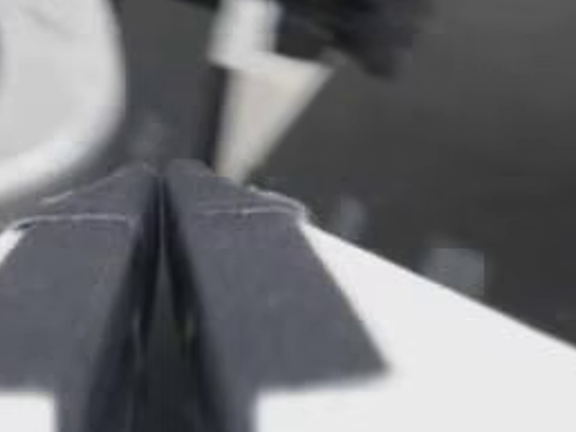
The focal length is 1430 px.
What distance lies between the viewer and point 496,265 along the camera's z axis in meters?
0.545

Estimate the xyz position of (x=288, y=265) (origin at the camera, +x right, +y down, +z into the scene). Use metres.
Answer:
(0.000, 0.003, 0.090)

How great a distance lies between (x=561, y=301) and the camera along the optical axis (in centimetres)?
53.8

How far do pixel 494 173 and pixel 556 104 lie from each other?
0.042 m

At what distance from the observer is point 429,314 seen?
0.267ft

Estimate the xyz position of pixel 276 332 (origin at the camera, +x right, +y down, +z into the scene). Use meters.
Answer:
(-0.001, 0.006, 0.078)

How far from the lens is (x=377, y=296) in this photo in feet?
0.276

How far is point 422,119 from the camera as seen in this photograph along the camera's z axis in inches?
22.64

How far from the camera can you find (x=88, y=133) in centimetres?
23.5

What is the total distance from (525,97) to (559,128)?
0.062 ft

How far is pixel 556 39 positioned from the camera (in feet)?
1.952

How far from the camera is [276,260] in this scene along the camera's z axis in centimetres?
9.1

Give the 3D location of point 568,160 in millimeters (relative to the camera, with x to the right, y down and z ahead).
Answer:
(109, -22, 567)

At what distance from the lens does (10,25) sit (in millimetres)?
241
